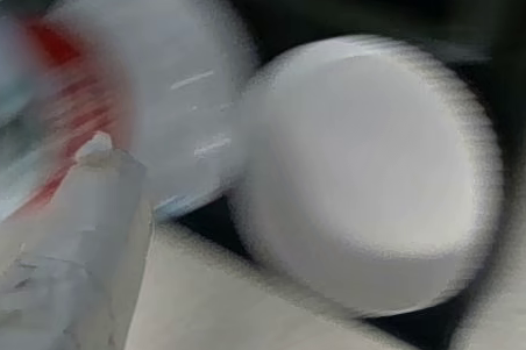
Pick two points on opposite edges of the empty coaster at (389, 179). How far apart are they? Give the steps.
Physical size ≈ 9.9 cm
Opposite edges: (243, 156), (500, 198)
Size in pixels = √((500 − 243)² + (198 − 156)²) = 260 px
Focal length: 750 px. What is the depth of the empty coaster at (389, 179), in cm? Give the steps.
Distance = focal length × physical size ÷ size in pixels = 750 × 9.9 ÷ 260 = 28.6 cm
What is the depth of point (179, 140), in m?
0.28
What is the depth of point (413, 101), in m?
0.27
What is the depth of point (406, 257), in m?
0.28
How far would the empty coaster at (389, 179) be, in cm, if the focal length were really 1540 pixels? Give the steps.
Distance = focal length × physical size ÷ size in pixels = 1540 × 9.9 ÷ 260 = 58.6 cm
